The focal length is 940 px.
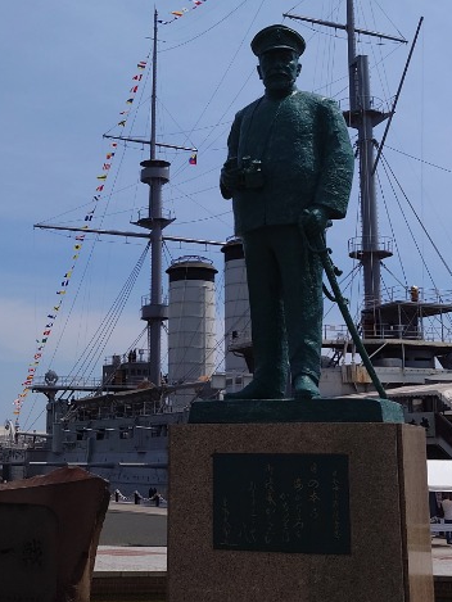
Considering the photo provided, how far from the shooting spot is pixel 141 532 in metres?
19.8

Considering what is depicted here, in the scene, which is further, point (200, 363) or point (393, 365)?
point (200, 363)

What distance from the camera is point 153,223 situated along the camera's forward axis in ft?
175

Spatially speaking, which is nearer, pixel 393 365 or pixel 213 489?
pixel 213 489

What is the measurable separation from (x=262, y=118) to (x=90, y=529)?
9.81ft

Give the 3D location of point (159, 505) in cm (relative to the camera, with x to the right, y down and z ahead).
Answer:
(-220, 664, 3183)

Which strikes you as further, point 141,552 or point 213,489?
point 141,552

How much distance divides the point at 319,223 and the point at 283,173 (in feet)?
1.41

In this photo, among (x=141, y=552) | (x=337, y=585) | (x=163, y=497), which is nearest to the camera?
(x=337, y=585)

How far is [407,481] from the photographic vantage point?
561cm

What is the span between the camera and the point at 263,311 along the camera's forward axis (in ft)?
21.7

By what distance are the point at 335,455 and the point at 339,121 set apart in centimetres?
241

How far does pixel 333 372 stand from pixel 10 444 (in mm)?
46994

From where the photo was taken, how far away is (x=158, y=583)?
10418 millimetres

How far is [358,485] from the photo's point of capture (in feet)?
18.2

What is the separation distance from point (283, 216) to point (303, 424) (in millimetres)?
1457

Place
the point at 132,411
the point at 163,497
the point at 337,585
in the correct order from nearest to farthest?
the point at 337,585 < the point at 163,497 < the point at 132,411

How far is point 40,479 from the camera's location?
5.93 meters

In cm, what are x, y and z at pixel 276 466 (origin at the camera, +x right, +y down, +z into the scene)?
(29, 96, 571)

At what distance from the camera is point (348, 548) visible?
552 centimetres

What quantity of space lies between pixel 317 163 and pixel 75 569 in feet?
9.98

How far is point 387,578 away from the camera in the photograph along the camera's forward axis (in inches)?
215

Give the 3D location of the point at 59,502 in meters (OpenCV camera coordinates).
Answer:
(-1.01, 1.21, 5.84)
